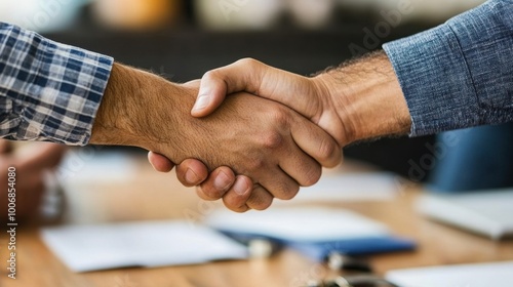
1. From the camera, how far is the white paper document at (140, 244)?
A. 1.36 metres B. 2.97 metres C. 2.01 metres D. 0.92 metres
A.
